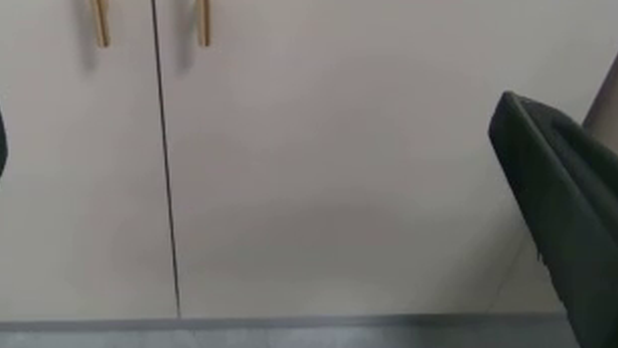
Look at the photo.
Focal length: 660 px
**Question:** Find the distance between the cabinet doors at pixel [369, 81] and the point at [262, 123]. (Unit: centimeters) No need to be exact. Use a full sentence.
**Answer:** The vector from the cabinet doors at pixel [369, 81] to the point at [262, 123] has a length of 10 centimetres.

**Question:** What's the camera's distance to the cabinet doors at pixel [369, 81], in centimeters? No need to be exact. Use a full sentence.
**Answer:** The depth at the cabinet doors at pixel [369, 81] is 60 centimetres.

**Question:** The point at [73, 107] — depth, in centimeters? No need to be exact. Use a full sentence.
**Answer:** The point at [73, 107] lies at roughly 57 centimetres from the camera.

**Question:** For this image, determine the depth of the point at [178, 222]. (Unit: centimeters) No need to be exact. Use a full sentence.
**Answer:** In this image, the depth of the point at [178, 222] is roughly 71 centimetres.

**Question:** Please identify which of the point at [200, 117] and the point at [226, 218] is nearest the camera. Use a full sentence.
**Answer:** Of the point at [200, 117] and the point at [226, 218], nearest the camera position is the point at [200, 117].

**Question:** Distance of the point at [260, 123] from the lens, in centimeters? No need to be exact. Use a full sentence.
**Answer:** The camera is separated from the point at [260, 123] by 62 centimetres.

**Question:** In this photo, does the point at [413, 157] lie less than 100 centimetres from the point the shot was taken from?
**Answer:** Yep

